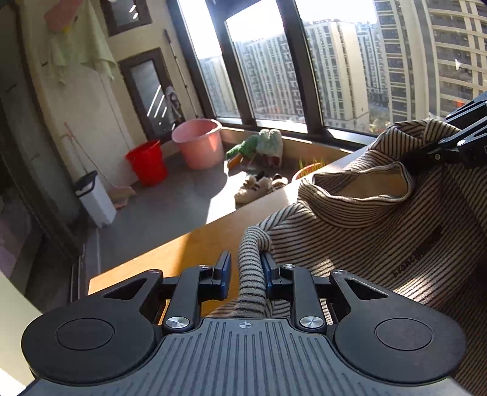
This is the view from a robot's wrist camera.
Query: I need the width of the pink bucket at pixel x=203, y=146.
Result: Close to 0.35 metres.
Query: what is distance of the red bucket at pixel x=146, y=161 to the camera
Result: Around 1.75 metres.
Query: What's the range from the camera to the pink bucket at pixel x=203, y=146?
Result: Roughly 1.71 metres from the viewpoint.
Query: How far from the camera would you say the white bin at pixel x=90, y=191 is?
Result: 1.34 metres, roughly.
